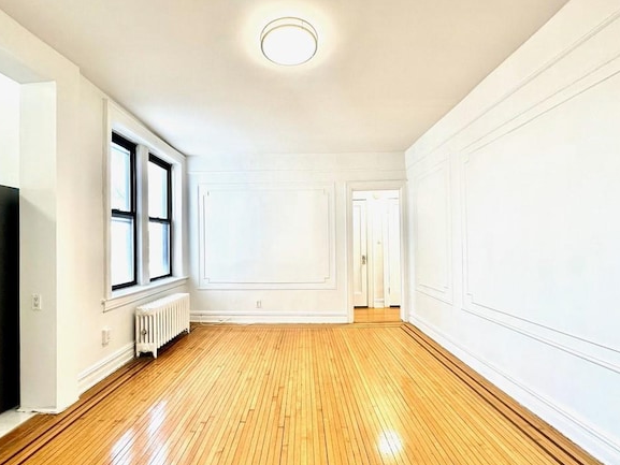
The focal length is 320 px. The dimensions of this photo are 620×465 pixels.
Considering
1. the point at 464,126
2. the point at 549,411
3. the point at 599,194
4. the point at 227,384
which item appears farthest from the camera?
the point at 464,126

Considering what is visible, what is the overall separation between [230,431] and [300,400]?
62 cm

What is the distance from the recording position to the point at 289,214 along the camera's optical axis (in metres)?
5.05

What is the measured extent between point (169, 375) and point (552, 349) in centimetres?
308

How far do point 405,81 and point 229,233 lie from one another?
3.32m

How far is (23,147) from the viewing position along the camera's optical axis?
226 centimetres

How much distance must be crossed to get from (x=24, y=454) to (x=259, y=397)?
1459 mm

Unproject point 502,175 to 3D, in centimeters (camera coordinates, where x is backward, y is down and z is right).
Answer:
(-271, -46, 156)

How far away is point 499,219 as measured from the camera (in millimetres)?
2758

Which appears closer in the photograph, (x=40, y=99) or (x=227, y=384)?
(x=40, y=99)

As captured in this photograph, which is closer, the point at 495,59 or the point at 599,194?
the point at 599,194

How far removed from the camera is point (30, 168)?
226cm

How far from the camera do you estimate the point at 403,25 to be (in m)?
2.11

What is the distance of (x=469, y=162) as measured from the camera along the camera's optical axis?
323 centimetres

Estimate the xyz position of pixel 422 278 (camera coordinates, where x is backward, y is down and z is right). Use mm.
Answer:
(-4509, 645, 1549)

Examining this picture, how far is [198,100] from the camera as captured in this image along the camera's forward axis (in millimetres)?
3127

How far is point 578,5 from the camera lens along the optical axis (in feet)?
6.27

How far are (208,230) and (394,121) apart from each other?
123 inches

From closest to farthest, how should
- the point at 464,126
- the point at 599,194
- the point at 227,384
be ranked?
the point at 599,194
the point at 227,384
the point at 464,126

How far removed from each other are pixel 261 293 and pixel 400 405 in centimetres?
299

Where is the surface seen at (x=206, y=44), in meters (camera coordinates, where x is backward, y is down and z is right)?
(-2.25, -1.31, -0.72)

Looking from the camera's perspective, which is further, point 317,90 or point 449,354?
point 449,354

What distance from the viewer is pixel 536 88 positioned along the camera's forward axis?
231 cm
